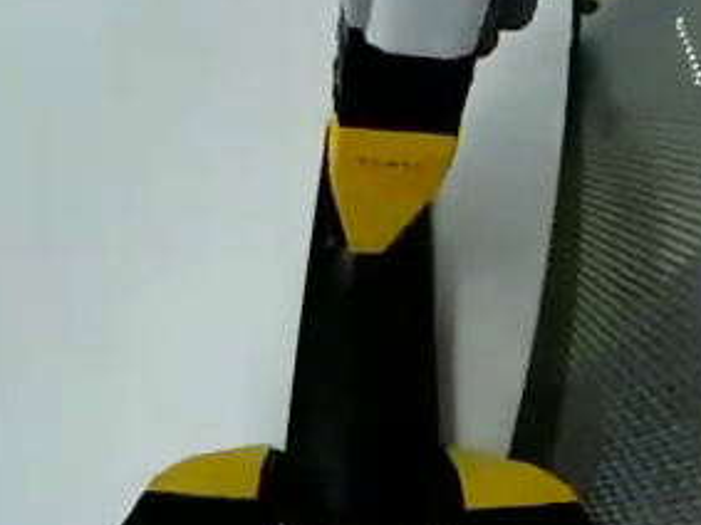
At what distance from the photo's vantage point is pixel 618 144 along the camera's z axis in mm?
190

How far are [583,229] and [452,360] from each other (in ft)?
0.255

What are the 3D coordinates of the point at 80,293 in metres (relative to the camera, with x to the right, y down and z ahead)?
(-0.094, 0.013, 0.165)

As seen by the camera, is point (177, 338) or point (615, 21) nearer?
point (177, 338)

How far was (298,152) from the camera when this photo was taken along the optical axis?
0.204 meters

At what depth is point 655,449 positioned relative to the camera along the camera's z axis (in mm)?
117

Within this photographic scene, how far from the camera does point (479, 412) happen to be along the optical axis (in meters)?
0.138

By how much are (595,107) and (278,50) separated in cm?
16.0

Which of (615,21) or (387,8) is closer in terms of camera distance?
(387,8)

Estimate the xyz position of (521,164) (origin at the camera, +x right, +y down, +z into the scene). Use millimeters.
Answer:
(67, -37, 196)

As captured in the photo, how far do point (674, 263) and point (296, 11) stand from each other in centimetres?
24.2

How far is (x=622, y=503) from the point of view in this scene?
115mm

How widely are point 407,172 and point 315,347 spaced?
5.4 centimetres

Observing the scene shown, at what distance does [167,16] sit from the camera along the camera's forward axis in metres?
0.286

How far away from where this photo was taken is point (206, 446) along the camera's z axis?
0.134m

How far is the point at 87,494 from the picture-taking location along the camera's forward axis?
124 millimetres

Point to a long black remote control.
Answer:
[352, 394]

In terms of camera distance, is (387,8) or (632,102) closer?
(387,8)
